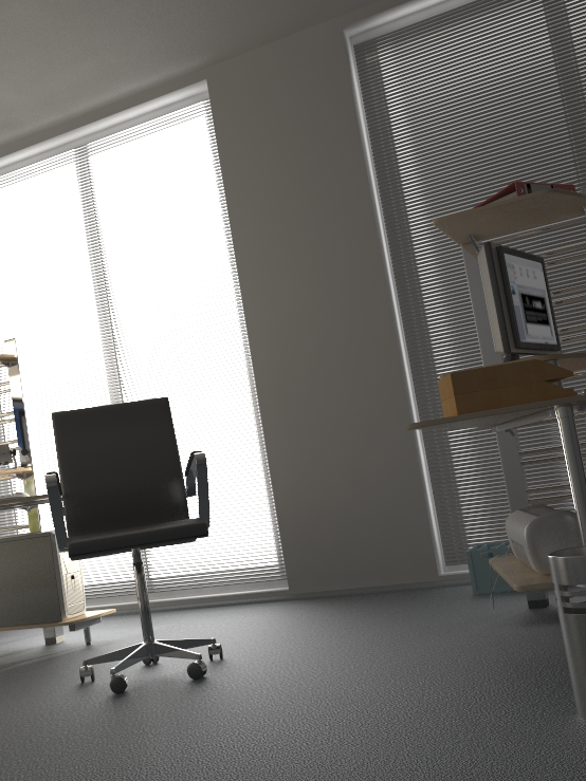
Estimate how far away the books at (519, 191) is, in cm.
347.6
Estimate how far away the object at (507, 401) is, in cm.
257.6
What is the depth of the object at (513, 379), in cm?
258.1
